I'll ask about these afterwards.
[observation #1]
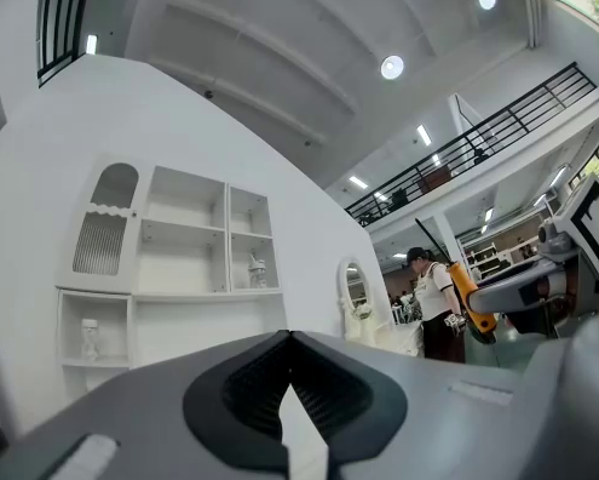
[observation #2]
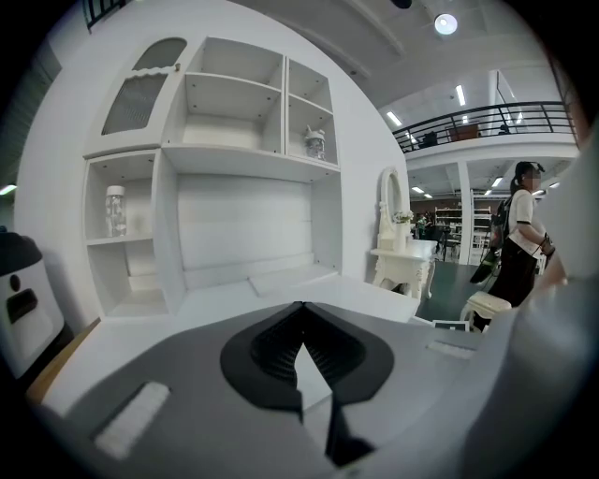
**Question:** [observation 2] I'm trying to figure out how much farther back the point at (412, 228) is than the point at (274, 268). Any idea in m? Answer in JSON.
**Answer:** {"value_m": 5.74}

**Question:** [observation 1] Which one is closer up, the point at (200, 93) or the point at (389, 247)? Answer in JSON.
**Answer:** {"value": "point at (200, 93)"}

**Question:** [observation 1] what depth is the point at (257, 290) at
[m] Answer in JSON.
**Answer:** {"value_m": 0.83}

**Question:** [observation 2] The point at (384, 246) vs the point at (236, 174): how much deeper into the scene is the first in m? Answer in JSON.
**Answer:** {"value_m": 0.55}

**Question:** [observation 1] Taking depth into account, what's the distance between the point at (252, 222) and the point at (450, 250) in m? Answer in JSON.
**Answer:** {"value_m": 3.87}

